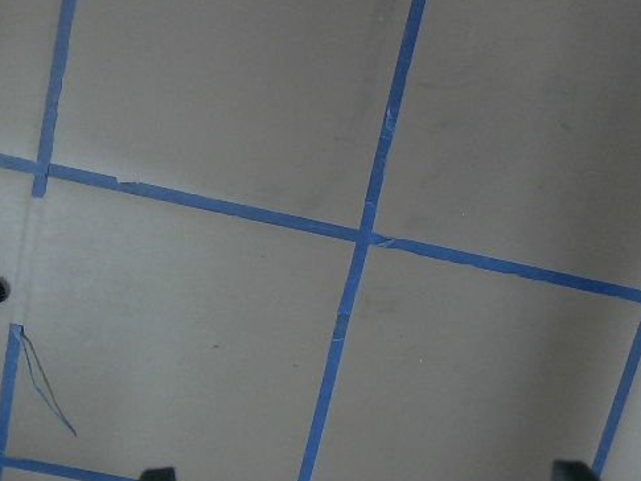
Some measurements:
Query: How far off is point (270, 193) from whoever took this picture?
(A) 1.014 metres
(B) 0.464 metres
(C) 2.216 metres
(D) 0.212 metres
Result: B
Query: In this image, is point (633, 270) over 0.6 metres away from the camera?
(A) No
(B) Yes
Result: A
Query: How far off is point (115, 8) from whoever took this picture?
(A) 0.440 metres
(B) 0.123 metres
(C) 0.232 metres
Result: A
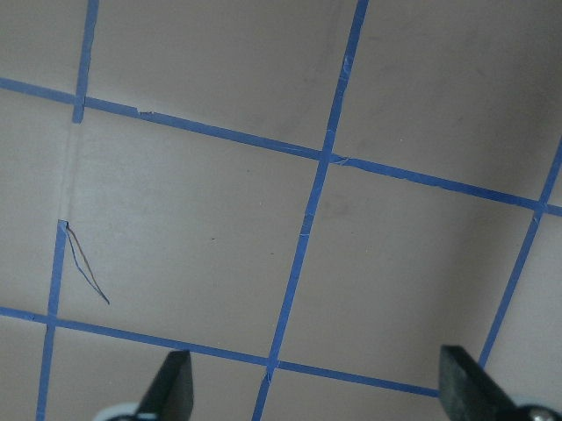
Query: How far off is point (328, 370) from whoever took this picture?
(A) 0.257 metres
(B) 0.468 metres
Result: B
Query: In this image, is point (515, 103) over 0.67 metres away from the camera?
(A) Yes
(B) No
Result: B
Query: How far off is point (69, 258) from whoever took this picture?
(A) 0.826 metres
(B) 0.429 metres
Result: B
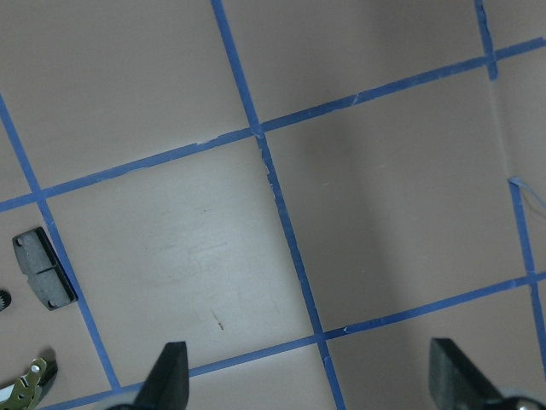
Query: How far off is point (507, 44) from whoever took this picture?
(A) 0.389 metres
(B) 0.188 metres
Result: A
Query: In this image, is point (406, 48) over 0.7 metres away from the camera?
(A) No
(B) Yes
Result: A
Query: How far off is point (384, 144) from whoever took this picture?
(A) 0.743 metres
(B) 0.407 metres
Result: B
